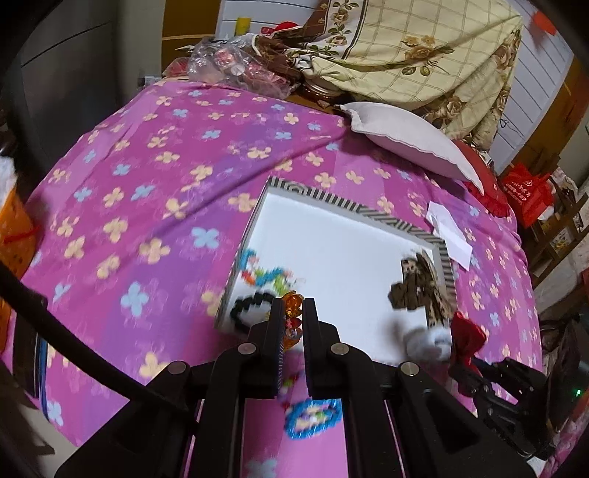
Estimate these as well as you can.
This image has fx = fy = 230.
**distance camera the grey pillow
I need it in metres.**
Roughly 0.421m.

**Distance of the white paper from camera < 0.2m?**
No.

**Please compute the straight-line distance between the pink flowered bedspread @ (147,166) and the point at (378,308). I need it in metres.**
Around 0.453m, point to point.

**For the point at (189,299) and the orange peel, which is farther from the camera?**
I don't see the orange peel anywhere in the frame.

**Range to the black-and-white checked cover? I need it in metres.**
I can't tell, because I don't see any black-and-white checked cover.

**Where in the image do you see a leopard-print bow, and how far from the camera (in metres)?**
(419,287), 0.305m

